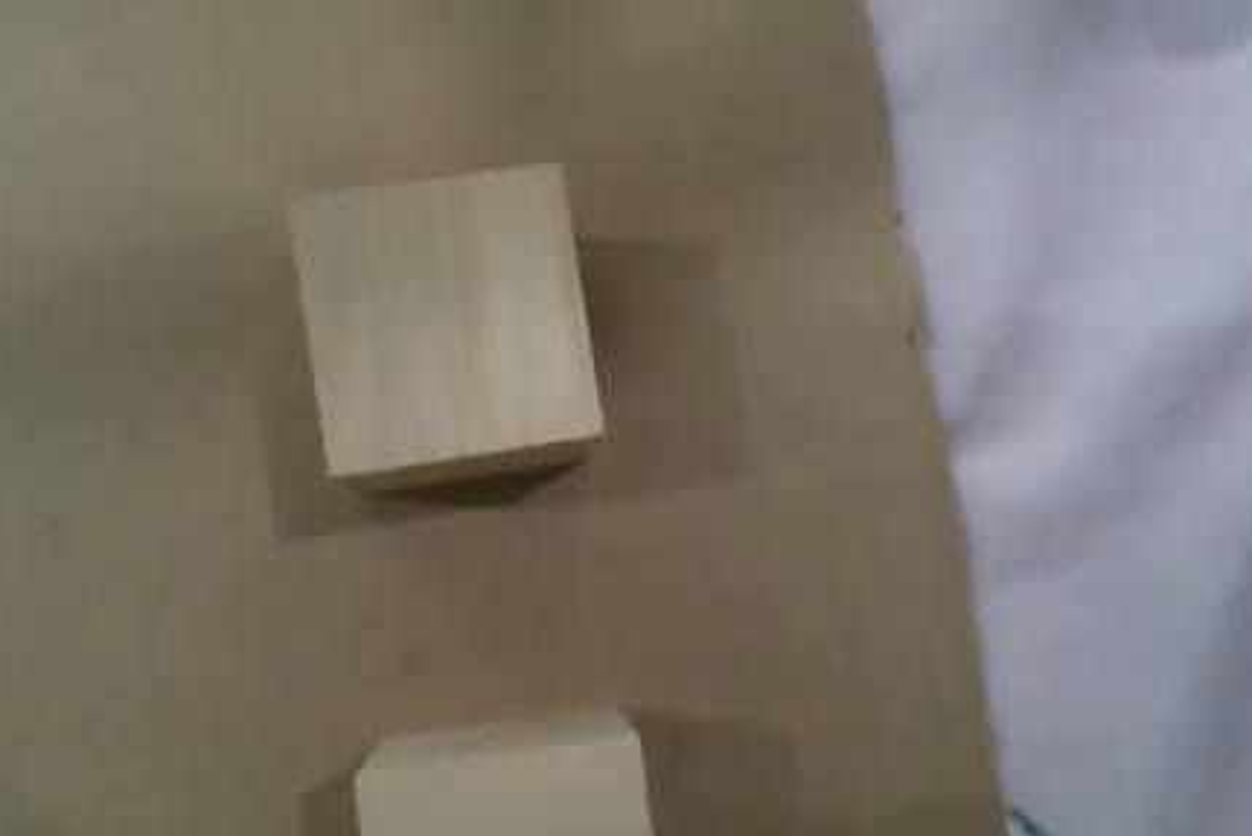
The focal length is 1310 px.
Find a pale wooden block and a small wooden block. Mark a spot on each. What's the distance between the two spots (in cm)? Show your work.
Pale wooden block: at (525, 787), depth ≈ 27.4 cm
Small wooden block: at (435, 260), depth ≈ 28.0 cm
Difference across the image ≈ 11.3 cm
Depth difference = 28.0 − 27.4 = 0.6 cm
Distance = √(difference across the image² + depth difference²) = √(11.3² + 0.6²) = 11.3 cm
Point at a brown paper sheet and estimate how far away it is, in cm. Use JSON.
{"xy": [132, 624], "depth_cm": 33.1}
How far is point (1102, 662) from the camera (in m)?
0.348
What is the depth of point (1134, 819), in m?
0.347
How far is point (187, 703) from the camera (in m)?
0.331
